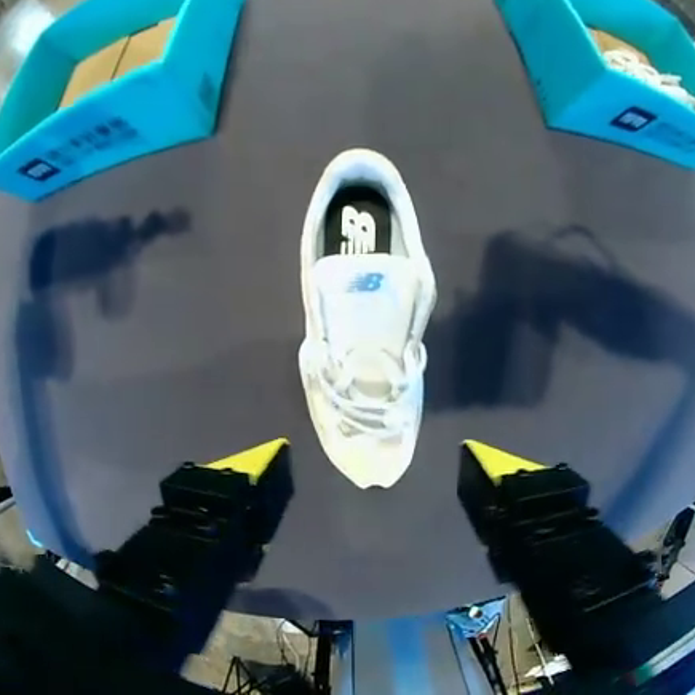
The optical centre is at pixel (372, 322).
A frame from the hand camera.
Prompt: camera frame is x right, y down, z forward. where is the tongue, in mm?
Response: (-7, -17, 223)

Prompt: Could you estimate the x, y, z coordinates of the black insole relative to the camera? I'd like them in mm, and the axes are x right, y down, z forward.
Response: (-13, -79, 253)

